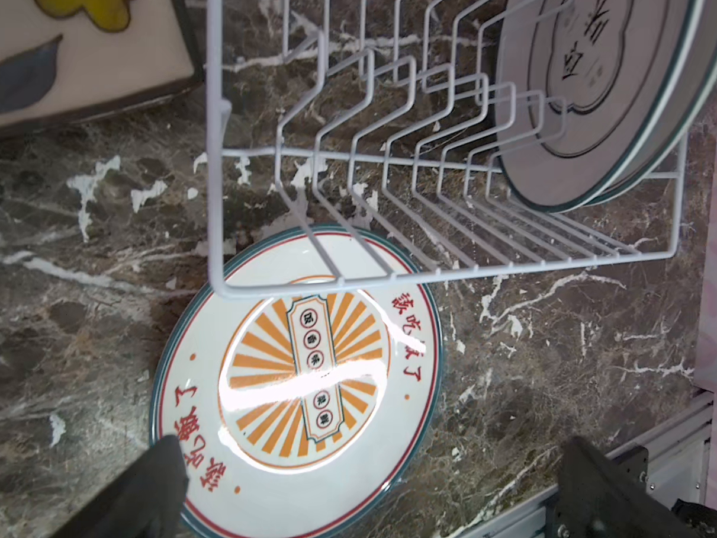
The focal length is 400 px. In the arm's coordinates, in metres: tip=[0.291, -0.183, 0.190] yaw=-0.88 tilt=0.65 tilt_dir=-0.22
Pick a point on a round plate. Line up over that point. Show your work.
Round plate: pixel (295, 396)
Spot straight below the gripper: (230, 301)
Gap right in the image ≈ 0.042 m
Gap up in the image ≈ -0.068 m
Image right, in the arm's axes = (cos(yaw), sin(yaw)) = (cos(-0.88), sin(-0.88)) = (0.637, -0.771)
Image up, in the arm's axes = (-sin(yaw), cos(yaw)) = (0.771, 0.637)
Move = gap right × image right + gap up × image up = 0.042 × (0.637, -0.771) + (-0.068) × (0.771, 0.637) = (-0.026, -0.076) m
Target = tip + move = (0.291, -0.183) + (-0.026, -0.076) = (0.265, -0.259) m
Distance to move = √((-0.026)² + (-0.076)²) = 0.080 m
Lined up to begin with (within 0.02 m)? 0.080 ≥ 0.02, so no
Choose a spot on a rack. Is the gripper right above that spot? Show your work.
Rack: pixel (405, 151)
Spot straight below the gripper: (230, 301)
Gap right in the image ≈ 0.137 m
Gap up in the image ≈ 0.089 m
Image right, in the arm's axes = (cos(yaw), sin(yaw)) = (cos(-0.88), sin(-0.88)) = (0.637, -0.771)
Image up, in the arm's axes = (-sin(yaw), cos(yaw)) = (0.771, 0.637)
Move = gap right × image right + gap up × image up = 0.137 × (0.637, -0.771) + 0.089 × (0.771, 0.637) = (0.156, -0.049) m
Target = tip + move = (0.291, -0.183) + (0.156, -0.049) = (0.447, -0.232) m
Distance to move = √(0.156² + (-0.049)²) = 0.164 m
Lined up (within 0.02 m)? 0.164 ≥ 0.02, so no
